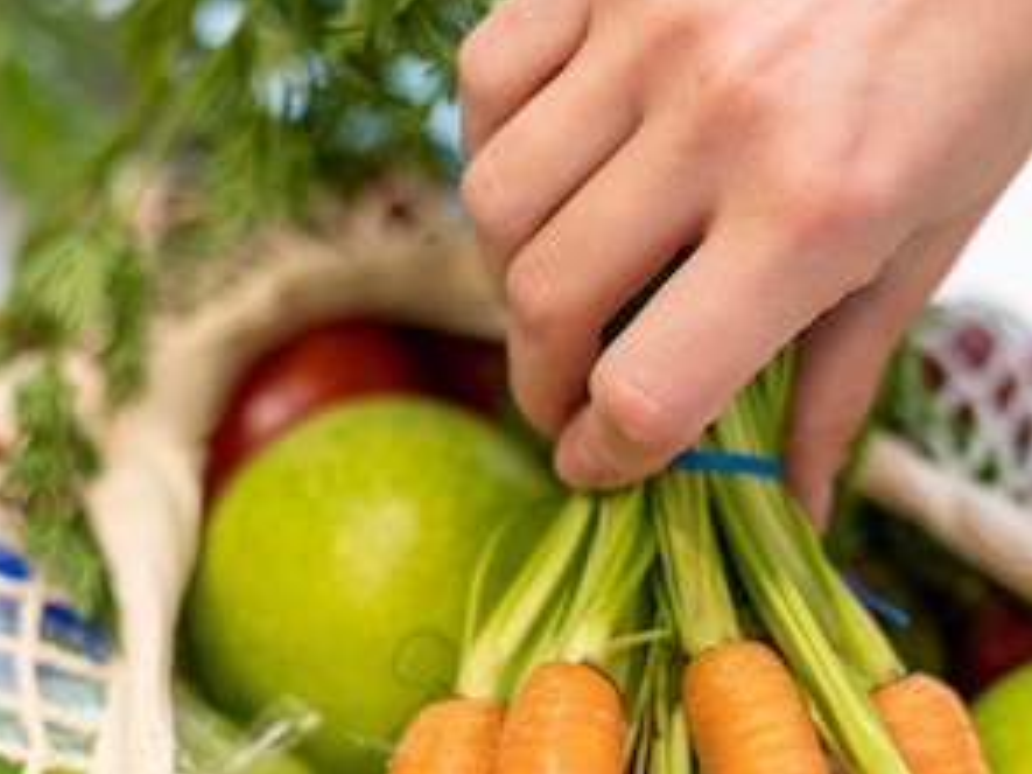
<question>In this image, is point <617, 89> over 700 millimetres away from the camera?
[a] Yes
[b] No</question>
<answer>b</answer>
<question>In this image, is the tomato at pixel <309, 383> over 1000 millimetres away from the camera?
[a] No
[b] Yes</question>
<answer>a</answer>
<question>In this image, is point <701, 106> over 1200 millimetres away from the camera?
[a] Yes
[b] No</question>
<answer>b</answer>
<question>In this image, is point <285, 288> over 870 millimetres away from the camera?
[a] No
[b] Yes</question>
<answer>a</answer>
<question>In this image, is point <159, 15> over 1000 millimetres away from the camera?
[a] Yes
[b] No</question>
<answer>b</answer>
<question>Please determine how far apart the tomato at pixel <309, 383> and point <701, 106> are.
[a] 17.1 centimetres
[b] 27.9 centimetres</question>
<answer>a</answer>
